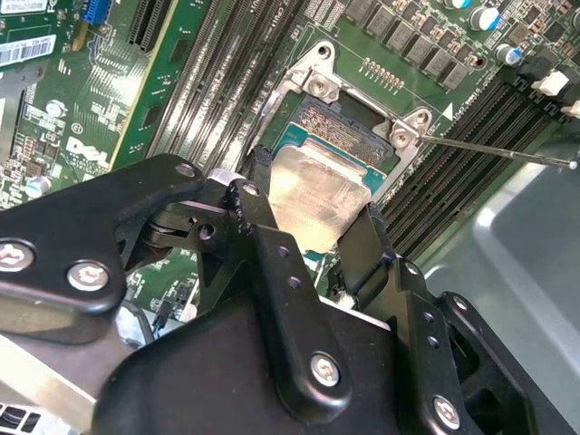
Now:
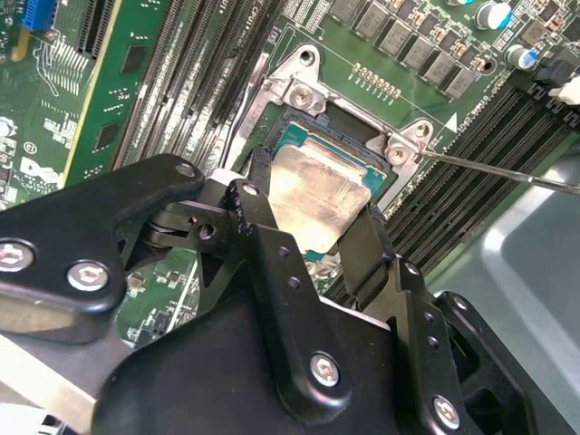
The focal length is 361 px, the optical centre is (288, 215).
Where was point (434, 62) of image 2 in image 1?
[433, 57]
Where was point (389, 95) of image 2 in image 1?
[394, 86]
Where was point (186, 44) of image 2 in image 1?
[220, 39]
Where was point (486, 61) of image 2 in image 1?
[478, 57]
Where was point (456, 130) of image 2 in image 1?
[452, 118]
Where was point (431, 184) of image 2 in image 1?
[429, 166]
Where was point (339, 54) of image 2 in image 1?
[351, 50]
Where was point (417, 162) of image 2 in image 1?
[417, 146]
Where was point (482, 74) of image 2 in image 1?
[475, 69]
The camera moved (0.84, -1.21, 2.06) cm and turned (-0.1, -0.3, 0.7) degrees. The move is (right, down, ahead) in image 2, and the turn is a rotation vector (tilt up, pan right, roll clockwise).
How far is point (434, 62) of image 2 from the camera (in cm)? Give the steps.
Match in image 1: (433, 57)
Lens distortion: small
With the camera's turn undone = (433, 57) rotated by (0.1, 0.3, -0.7) degrees = (433, 54)
Disparity in y = 54 − 62 = -8 px, too small to triangulate
Depth by eye ≈ 13.1 cm
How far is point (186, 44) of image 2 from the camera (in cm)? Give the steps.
Match in image 1: (220, 39)
Lens distortion: small
With the camera's turn undone = (220, 39) rotated by (0.1, 0.3, -0.7) degrees = (220, 39)
Disparity in x = 220 − 186 = 34 px
Pixels from centre = 220 − 288 = -68 px
Depth = (focal length × move right − pixels from centre × move ahead) / disparity = (361 × 0.84 − (-68) × 2.06) / 34 = (303.24 − (-140.08)) / 34 = 443.32 / 34 = 13.0 cm
